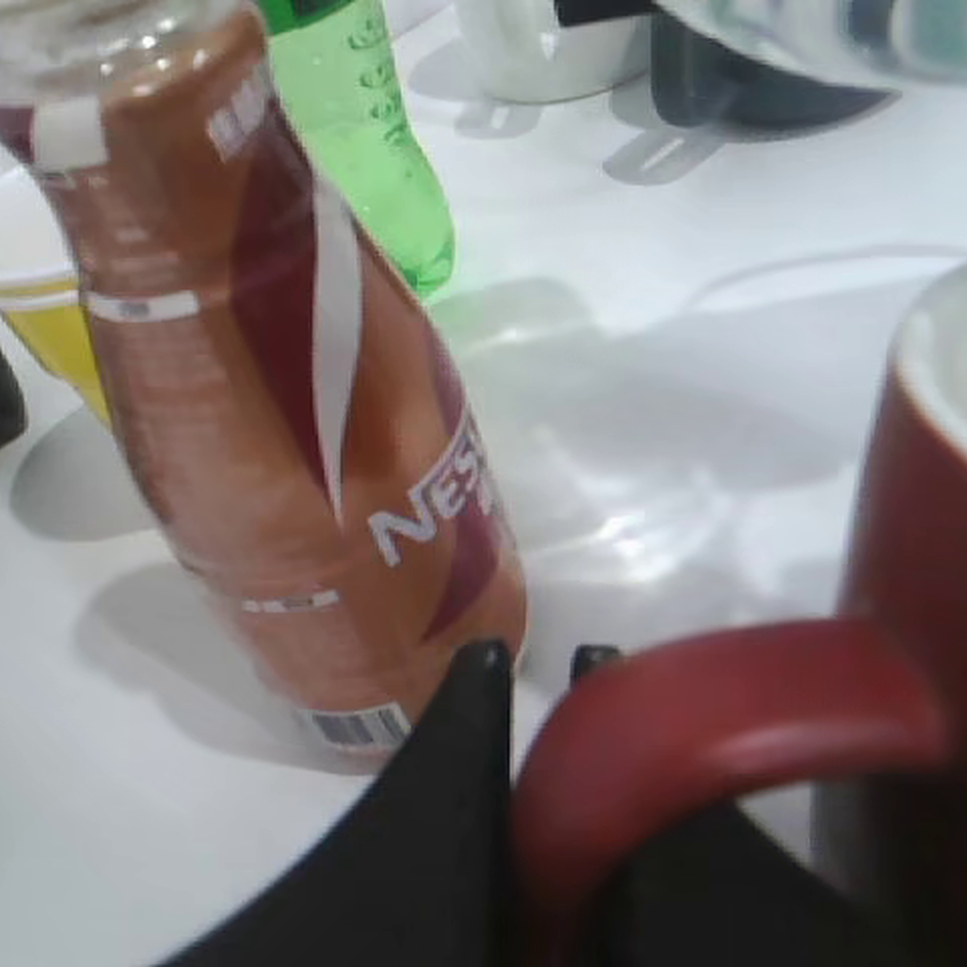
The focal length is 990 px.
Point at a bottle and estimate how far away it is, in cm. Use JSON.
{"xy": [295, 424], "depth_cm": 14.2}
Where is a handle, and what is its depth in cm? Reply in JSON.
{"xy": [692, 724], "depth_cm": 7.2}
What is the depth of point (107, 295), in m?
0.13
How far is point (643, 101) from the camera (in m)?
0.39
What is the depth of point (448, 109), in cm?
42.7
